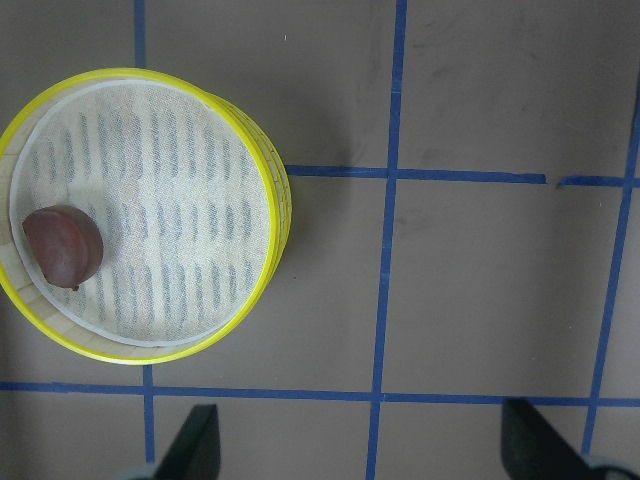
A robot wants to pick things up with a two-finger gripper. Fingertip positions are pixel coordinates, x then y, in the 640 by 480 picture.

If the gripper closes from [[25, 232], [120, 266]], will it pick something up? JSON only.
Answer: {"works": true}

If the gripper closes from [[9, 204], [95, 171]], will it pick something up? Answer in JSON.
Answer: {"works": false, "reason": "slips"}

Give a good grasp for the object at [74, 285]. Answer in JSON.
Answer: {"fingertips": [[57, 192], [107, 279]]}

